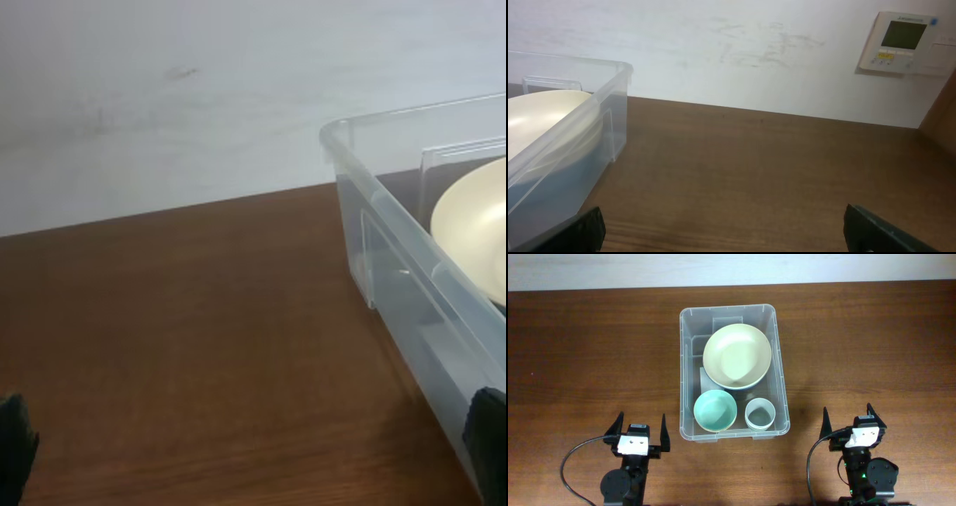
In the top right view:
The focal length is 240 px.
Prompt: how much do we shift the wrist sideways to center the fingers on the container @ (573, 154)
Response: 16.0 centimetres to the left, roughly.

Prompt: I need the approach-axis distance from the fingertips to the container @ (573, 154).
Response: Approx. 15.3 centimetres.

